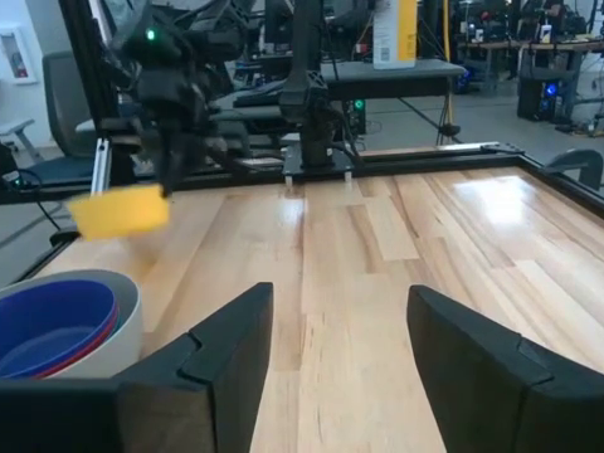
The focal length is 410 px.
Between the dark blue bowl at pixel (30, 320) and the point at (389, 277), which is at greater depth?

The point at (389, 277) is farther.

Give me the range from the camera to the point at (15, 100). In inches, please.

Looks like 147.5 inches.

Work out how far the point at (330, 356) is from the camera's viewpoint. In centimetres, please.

It's 34.6 centimetres away.

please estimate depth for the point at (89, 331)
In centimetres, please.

That's 37.0 centimetres.

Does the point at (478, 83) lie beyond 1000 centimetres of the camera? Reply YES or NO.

NO.

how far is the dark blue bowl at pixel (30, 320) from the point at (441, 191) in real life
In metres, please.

Looks like 0.569 metres.

